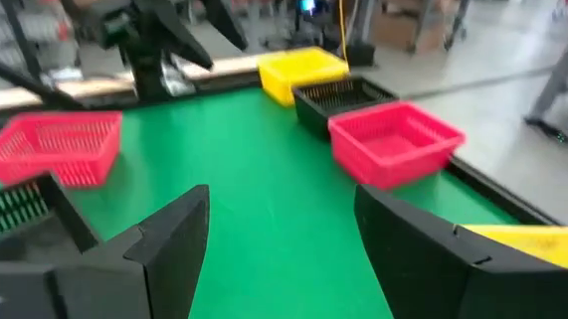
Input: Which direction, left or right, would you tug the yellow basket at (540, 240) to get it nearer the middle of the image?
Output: Left
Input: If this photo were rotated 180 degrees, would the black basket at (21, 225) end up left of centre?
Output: No
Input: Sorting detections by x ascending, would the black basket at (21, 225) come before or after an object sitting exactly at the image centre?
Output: Before
